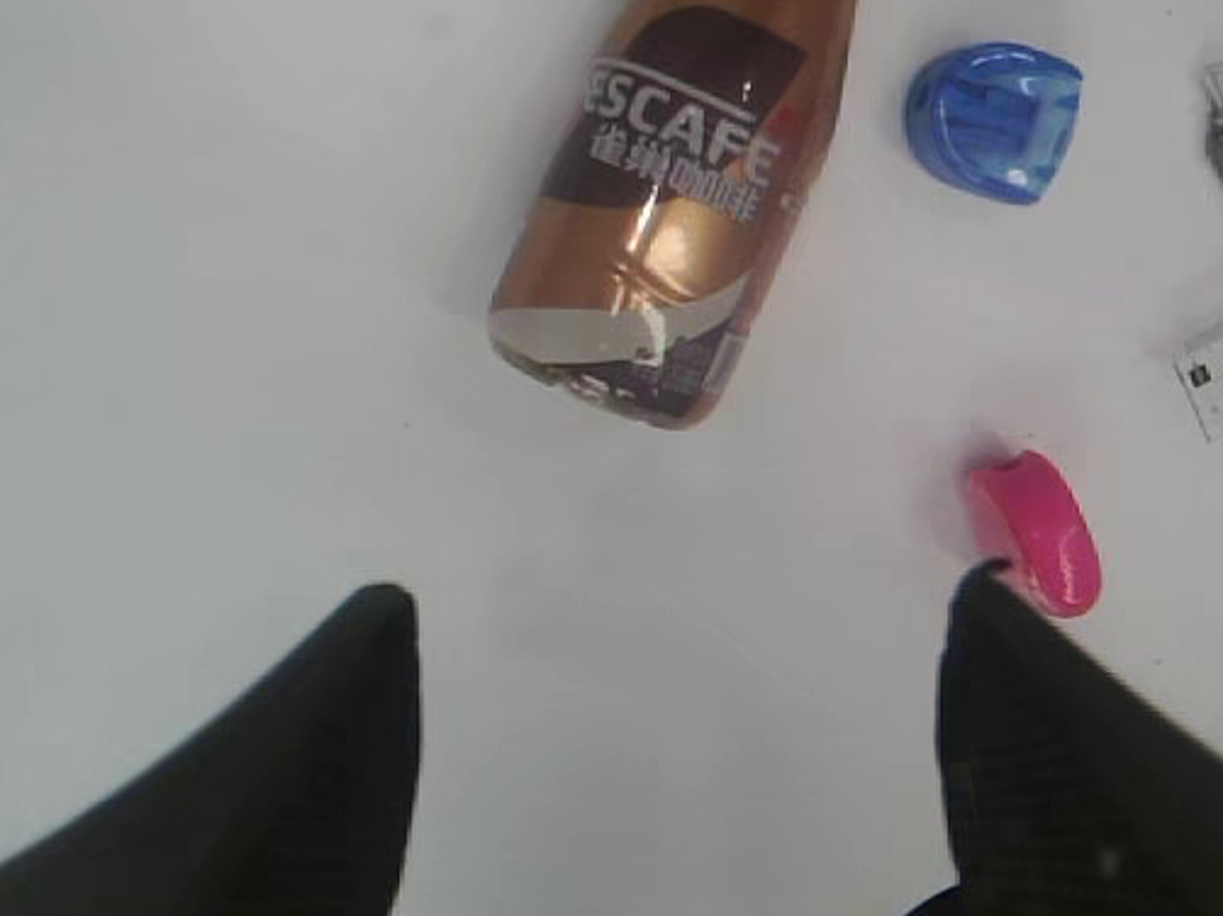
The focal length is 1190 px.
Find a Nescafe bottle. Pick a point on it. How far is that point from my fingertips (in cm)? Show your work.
Where the fingertips would meet: pixel (681, 667), depth ≈ 12.0 cm
Nescafe bottle: pixel (683, 174), depth ≈ 24.7 cm
Forward = object depth - fingertip depth = 24.7 - 12.0 = 12.7 cm
Right of the fingertips ≈ 0.3 cm
Down from the fingertips ≈ -6.8 cm
Straight-line distance = √(forward² + right² + down²) = √(12.7² + 0.3² + (-6.8)²) = 14.4 cm
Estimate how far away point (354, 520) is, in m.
0.308
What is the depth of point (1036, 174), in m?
0.299
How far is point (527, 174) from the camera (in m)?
0.298
